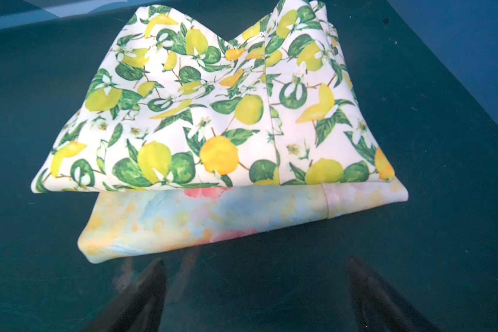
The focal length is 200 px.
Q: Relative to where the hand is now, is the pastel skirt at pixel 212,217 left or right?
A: left
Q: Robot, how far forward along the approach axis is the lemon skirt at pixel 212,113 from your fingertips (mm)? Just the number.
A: 72
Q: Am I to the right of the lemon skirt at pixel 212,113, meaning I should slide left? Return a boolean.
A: true
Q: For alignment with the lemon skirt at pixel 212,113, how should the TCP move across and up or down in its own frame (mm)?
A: left 26 / up 55
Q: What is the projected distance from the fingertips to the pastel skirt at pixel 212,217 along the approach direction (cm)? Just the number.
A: 4.2
